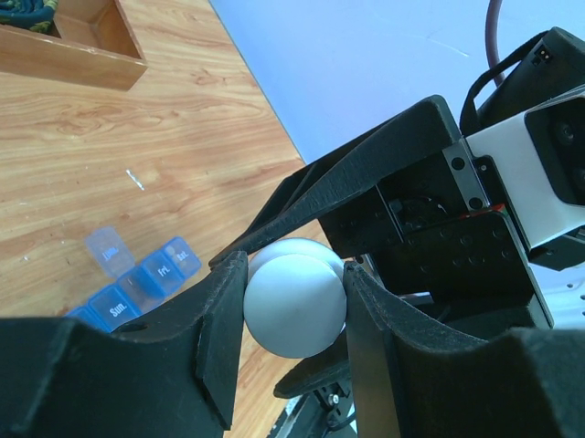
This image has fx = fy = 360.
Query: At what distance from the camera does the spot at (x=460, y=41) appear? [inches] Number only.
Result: 23.9
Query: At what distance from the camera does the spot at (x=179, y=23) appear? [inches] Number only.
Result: 22.3
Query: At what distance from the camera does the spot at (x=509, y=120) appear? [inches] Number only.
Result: 5.8
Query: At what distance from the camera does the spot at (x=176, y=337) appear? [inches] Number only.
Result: 2.6
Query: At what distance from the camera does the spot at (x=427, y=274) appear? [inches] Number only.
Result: 7.1
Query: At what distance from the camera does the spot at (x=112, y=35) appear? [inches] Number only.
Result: 15.8
